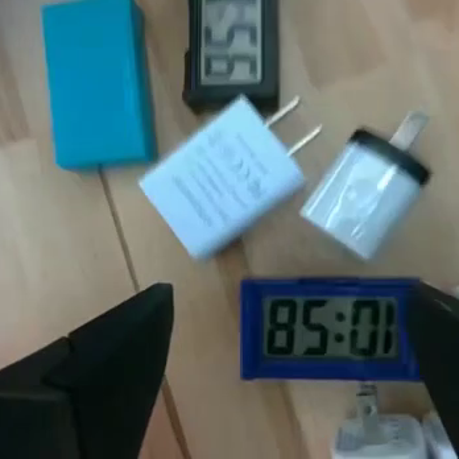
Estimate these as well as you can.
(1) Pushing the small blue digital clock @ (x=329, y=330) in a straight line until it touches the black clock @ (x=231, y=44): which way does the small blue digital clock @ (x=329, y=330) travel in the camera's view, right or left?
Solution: left
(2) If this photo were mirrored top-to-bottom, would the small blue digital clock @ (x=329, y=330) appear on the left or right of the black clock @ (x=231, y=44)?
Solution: right
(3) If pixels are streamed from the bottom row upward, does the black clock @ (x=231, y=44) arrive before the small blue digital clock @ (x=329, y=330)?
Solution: no
